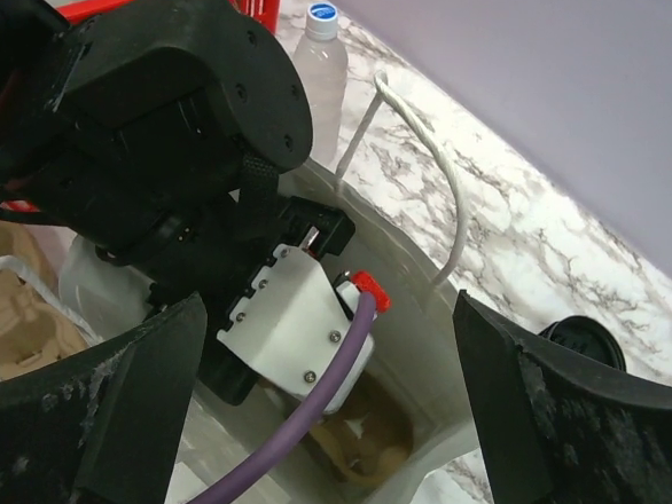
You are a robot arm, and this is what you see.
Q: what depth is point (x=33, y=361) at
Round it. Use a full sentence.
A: The distance between the lens and point (x=33, y=361) is 17 inches.
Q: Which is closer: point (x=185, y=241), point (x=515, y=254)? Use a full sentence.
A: Of point (x=185, y=241) and point (x=515, y=254), the camera is closer to point (x=185, y=241).
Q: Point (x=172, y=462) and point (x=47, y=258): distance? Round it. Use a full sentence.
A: Taking depth into account, point (x=172, y=462) and point (x=47, y=258) are 18 inches apart.
